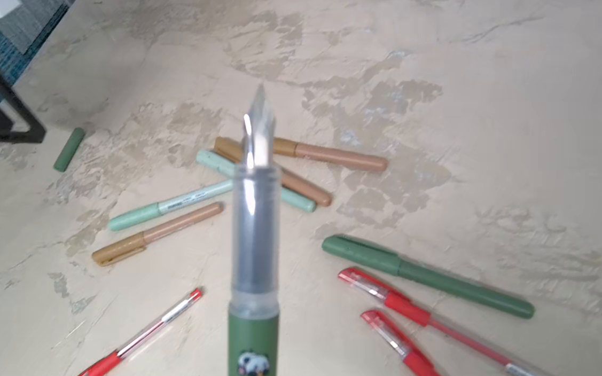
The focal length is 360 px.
The fountain pen located at (251, 336) and pixel (337, 0) differ in depth, and the closer of them is the fountain pen located at (251, 336).
Relative to the camera, pixel (5, 87) sits at a depth of 27.4 centimeters.
The z-distance from the camera to pixel (575, 84) is 32.7 centimeters.
Seen from the camera, of pixel (223, 100) and pixel (493, 298) the further one is pixel (223, 100).
Judging by eye, pixel (389, 278) is 27.6 centimeters from the camera.
Along the camera's viewing axis, pixel (364, 287) is 27.1 centimeters out.
The straight-line distance between the fountain pen located at (251, 336) and pixel (223, 100) is 36.8 centimeters.
